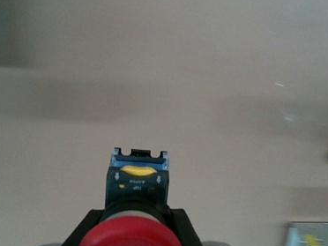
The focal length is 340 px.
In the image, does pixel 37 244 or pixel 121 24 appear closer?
pixel 121 24

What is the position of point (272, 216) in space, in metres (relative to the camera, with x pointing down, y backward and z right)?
(0.104, -0.391, 0.121)

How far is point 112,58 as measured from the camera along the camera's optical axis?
0.990ft

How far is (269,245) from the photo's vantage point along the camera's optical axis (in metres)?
0.411

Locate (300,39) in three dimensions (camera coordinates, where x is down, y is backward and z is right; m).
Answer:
(-0.074, -0.299, 0.121)

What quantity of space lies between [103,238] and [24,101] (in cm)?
23.7

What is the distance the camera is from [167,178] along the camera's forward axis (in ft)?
0.533

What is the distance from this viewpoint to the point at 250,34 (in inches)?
11.63

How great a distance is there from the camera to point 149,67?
307mm

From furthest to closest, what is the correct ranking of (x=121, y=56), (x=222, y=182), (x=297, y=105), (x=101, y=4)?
(x=222, y=182), (x=297, y=105), (x=121, y=56), (x=101, y=4)

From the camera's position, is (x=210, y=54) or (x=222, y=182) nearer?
(x=210, y=54)

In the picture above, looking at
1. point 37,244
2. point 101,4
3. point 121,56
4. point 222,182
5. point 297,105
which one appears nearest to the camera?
point 101,4

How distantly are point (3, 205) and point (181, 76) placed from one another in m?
0.240

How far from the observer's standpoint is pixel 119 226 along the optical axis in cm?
12.0

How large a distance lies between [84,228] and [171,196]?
0.239 m

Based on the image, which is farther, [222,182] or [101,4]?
[222,182]

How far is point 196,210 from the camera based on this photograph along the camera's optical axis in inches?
15.12

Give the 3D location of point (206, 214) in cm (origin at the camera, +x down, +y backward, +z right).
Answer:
(10.1, -38.7, 4.7)

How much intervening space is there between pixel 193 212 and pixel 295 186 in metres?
0.114

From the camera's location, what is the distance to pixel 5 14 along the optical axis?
281 mm

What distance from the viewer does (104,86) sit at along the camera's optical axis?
314 millimetres

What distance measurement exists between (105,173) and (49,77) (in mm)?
114

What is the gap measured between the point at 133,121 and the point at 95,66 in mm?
64
